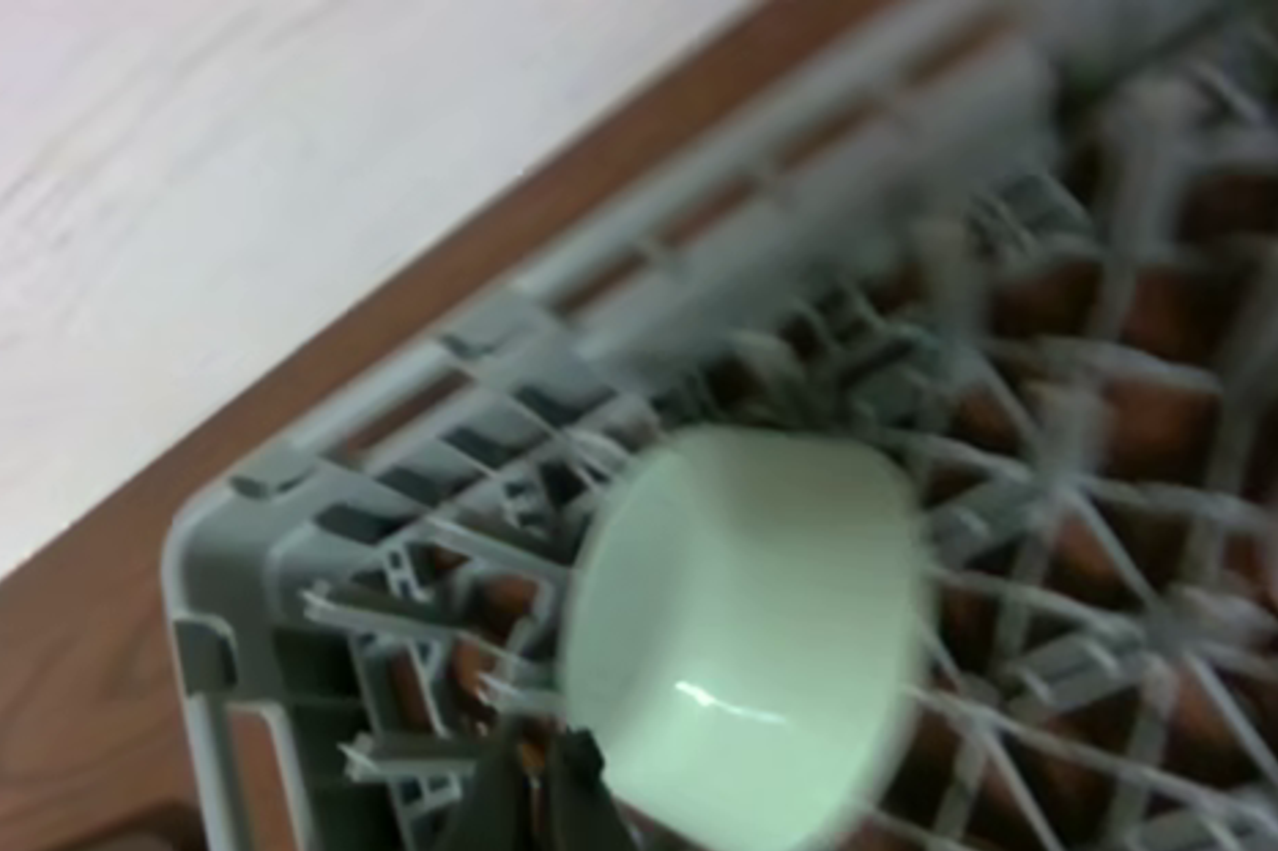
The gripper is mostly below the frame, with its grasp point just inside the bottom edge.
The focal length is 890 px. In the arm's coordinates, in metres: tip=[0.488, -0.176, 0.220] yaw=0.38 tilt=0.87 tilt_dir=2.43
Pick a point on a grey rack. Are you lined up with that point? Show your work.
Grey rack: at (403, 510)
Spot straight below the gripper: (783, 798)
Error right in the image ≈ -0.163 m
Error up in the image ≈ 0.109 m
Image right, in the arm's axes = (cos(yaw), sin(yaw)) = (cos(0.38), sin(0.38)) = (0.929, 0.371)
Image up, in the arm's axes = (-sin(yaw), cos(yaw)) = (-0.371, 0.929)
Move = error right × image right + error up × image up = -0.163 × (0.929, 0.371) + 0.109 × (-0.371, 0.929) = (-0.192, 0.041) m
New position = tip + move = (0.488, -0.176) + (-0.192, 0.041) = (0.296, -0.135) m
Distance to move = √((-0.192)² + 0.041²) = 0.196 m
Lined up (within 0.02 m)? 0.196 ≥ 0.02, so no
